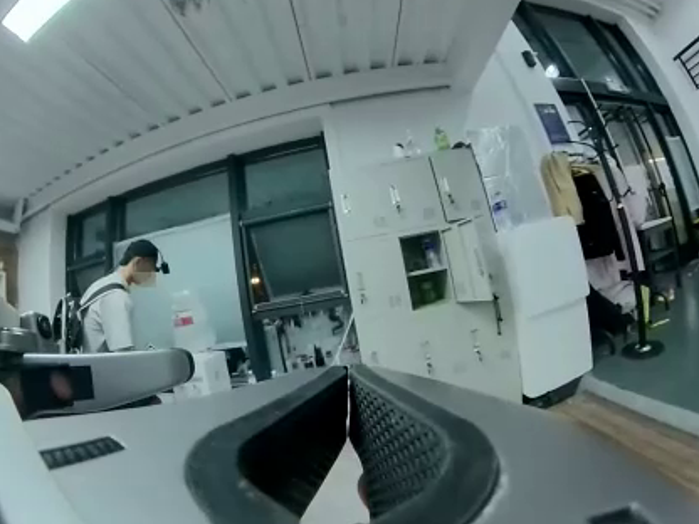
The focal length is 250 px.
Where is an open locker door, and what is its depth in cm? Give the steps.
Location: (467, 261)
Endpoints: (460, 223), (475, 301)
Size in the image = √((475 − 460)² + (301 − 223)²) = 79 px
Actual size ≈ 40.5 cm
Depth = focal length × actual size / size in the image = 250 × 40.5 / 79 = 128.2 cm
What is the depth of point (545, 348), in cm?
115.6
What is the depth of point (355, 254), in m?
1.395
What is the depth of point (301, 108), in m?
2.039
